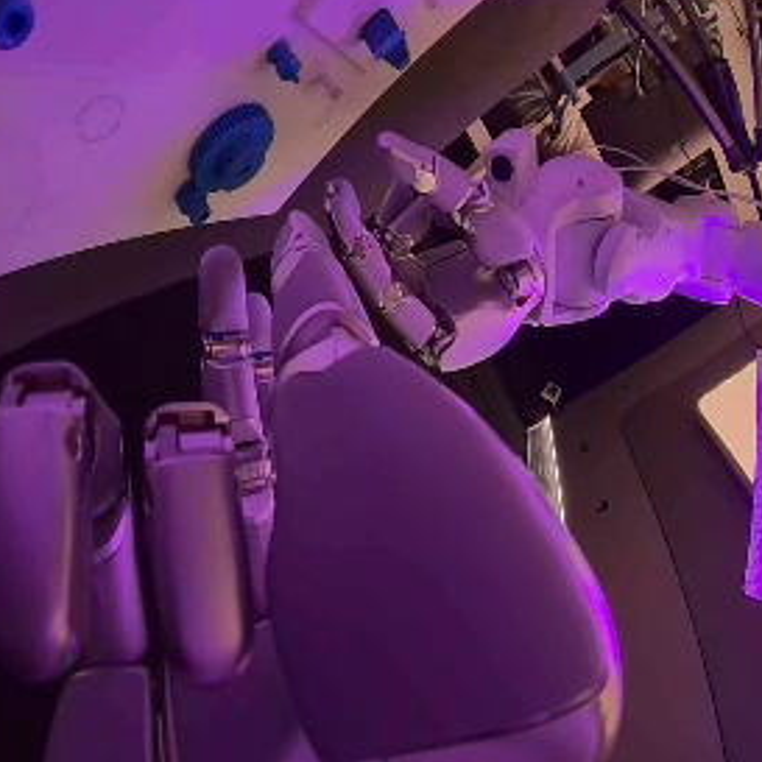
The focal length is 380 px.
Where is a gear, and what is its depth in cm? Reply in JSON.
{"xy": [227, 143], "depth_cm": 20.3}
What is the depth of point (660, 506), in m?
1.710
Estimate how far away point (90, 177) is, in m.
0.155
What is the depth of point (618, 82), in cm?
111.6
